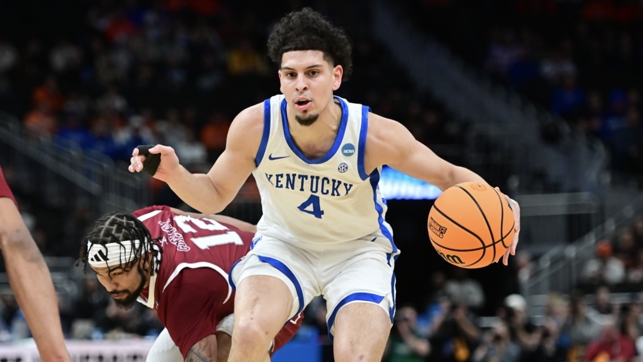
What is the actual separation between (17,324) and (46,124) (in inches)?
220

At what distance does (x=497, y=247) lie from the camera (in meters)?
5.71

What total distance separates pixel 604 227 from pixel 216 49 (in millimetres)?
9490

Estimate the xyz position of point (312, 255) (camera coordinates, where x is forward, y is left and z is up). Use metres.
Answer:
(6.21, 0.06, -0.49)

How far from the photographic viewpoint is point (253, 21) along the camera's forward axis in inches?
888

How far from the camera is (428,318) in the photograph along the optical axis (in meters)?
15.5

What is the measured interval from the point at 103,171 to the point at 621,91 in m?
11.8

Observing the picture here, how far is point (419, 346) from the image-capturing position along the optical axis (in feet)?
41.9

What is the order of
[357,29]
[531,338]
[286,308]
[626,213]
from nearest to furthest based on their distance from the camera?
[286,308]
[531,338]
[626,213]
[357,29]

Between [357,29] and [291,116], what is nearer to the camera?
[291,116]

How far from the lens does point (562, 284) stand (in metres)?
16.6

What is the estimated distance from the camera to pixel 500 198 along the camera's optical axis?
5773 mm

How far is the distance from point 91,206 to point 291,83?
37.5ft

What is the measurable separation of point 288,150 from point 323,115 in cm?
31

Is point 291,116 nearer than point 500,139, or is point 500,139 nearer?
point 291,116

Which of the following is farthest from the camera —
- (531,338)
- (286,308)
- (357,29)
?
(357,29)

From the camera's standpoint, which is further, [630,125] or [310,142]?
[630,125]

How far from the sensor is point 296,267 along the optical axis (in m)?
6.08

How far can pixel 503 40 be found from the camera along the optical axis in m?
23.2

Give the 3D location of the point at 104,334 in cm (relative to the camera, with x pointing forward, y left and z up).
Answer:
(1225, 282, -200)

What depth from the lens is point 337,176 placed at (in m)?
5.96

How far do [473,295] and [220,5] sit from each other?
1035 centimetres

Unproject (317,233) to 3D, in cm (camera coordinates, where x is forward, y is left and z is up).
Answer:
(614, 2, -34)
